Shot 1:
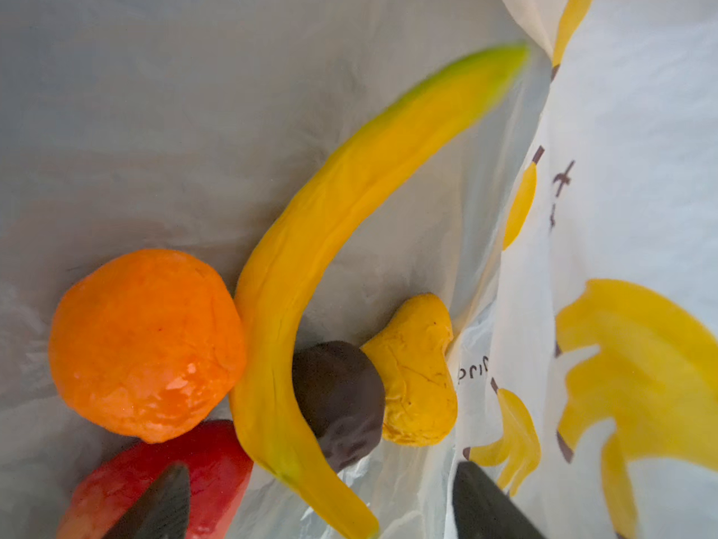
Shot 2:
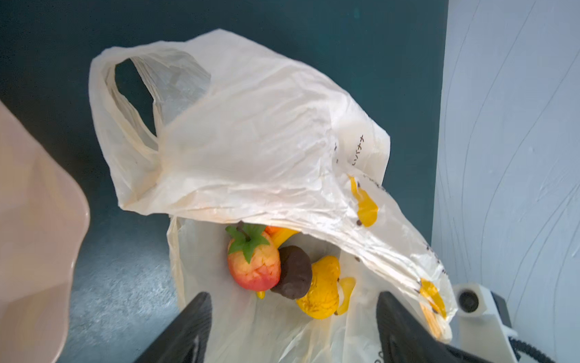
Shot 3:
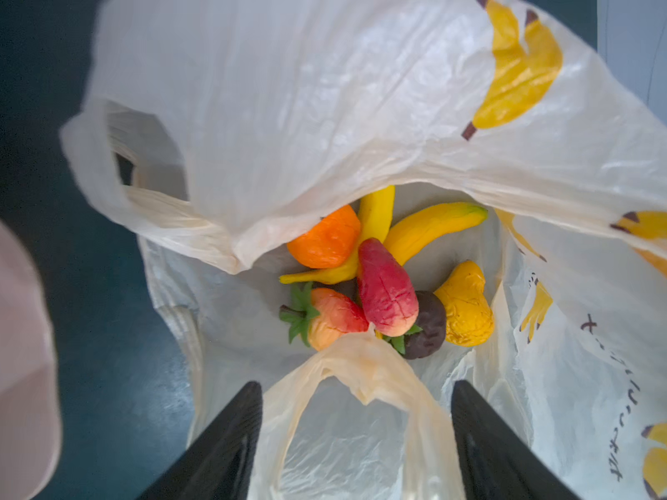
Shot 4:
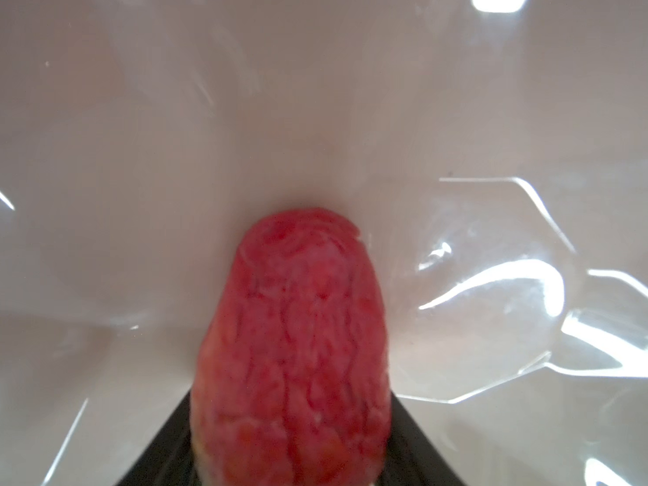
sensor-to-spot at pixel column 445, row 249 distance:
7.9 cm
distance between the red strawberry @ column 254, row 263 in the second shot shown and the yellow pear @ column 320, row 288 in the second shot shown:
9.5 cm
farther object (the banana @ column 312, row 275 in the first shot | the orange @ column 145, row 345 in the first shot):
the banana
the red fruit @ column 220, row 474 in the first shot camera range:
13.2 cm
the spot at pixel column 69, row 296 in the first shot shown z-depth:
10.3 cm
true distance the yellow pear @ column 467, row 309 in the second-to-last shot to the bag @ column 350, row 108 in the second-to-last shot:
23.2 cm
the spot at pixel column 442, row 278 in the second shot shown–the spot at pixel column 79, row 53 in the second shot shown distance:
33.2 cm
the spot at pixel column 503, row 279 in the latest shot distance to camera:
8.2 cm
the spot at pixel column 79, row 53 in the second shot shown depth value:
18.6 cm
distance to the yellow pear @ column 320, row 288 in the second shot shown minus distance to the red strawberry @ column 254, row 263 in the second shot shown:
4.0 cm
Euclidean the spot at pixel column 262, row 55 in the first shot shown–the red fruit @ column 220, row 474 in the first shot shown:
14.1 cm
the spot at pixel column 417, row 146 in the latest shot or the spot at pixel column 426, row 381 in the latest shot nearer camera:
the spot at pixel column 417, row 146 in the latest shot
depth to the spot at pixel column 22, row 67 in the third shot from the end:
17.1 cm
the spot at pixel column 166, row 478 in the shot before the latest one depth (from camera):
6.6 cm
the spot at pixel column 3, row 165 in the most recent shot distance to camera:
5.4 cm
